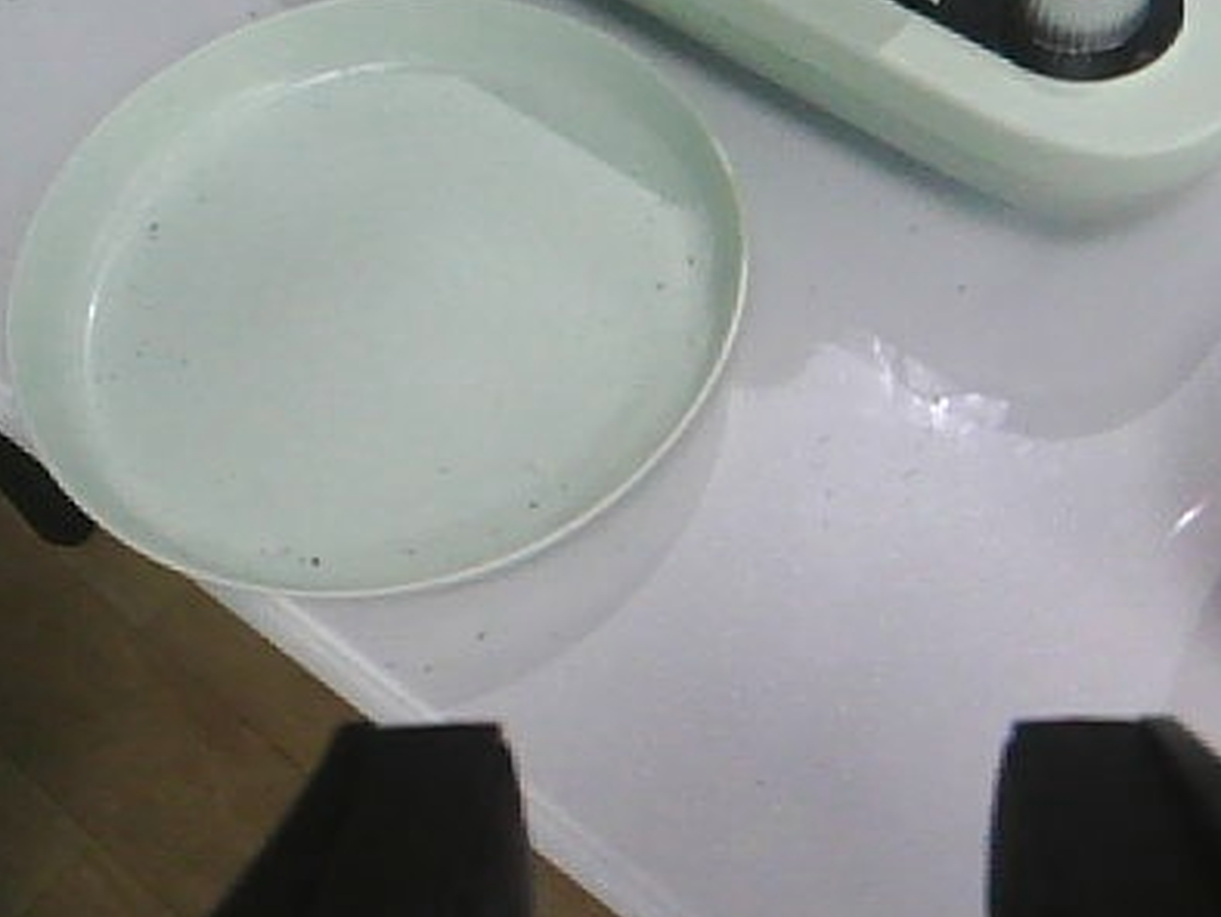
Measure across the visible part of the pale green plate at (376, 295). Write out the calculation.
Physical span ≈ 18.4 cm
Opposite edges: (13, 294), (742, 294)
Span in pixels = 742 − 13 = 729 px
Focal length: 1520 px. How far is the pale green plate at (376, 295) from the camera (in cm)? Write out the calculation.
Distance from the camera = focal length × physical span ÷ span in pixels = 1520 × 18.4 ÷ 729 = 38.4 cm
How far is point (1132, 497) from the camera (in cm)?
37.4
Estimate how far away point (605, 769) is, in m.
0.343
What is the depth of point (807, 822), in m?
0.337
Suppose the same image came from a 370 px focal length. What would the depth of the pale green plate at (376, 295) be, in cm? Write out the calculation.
Distance from the camera = focal length × physical span ÷ span in pixels = 370 × 18.4 ÷ 729 = 9.3 cm
